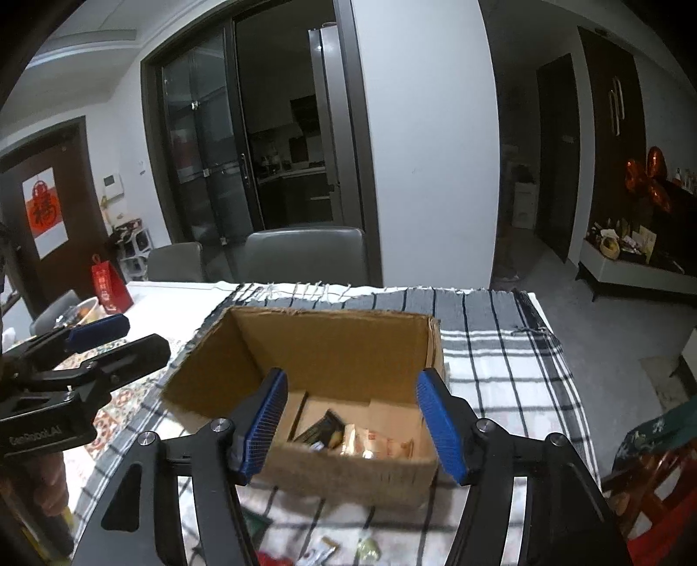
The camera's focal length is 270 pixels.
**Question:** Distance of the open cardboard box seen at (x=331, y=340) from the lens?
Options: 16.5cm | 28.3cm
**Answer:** 28.3cm

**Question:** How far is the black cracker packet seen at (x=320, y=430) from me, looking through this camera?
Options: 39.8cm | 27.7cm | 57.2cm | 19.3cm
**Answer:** 27.7cm

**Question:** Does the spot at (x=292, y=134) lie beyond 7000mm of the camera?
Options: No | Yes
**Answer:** No

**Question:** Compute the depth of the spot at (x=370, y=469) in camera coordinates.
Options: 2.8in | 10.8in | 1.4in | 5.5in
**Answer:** 5.5in

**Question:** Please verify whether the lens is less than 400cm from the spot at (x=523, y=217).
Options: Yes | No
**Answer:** Yes

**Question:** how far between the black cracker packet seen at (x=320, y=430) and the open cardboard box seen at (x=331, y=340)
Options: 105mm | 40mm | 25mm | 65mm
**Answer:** 105mm

